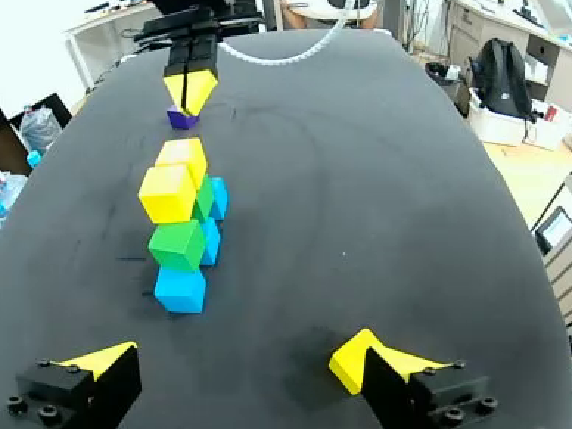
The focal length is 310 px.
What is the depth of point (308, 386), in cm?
19.7
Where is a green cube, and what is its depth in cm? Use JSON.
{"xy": [179, 243], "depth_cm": 21.3}
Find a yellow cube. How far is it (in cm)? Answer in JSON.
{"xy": [168, 192], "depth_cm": 20.3}
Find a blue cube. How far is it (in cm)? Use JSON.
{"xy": [182, 288], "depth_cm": 22.4}
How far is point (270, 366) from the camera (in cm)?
21.1
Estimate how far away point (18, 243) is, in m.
0.33
